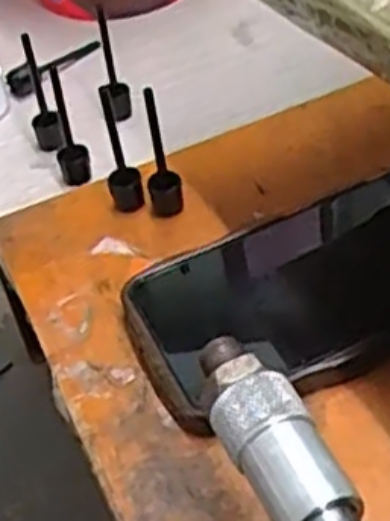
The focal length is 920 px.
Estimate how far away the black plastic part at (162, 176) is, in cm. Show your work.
Endpoints: (151, 87), (162, 218)
Actual size ≈ 5.6 cm
Size in the image = √((162 - 151)² + (218 - 87)²) = 131 px
Distance from the camera = focal length · actual size / size in the image = 920 · 5.6 / 131 = 39.3 cm
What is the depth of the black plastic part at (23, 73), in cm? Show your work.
Endpoints: (9, 93), (97, 40)
Actual size ≈ 5.7 cm
Size in the image = √((97 - 9)² + (93 - 40)²) = 103 px
Distance from the camera = focal length · actual size / size in the image = 920 · 5.7 / 103 = 50.9 cm
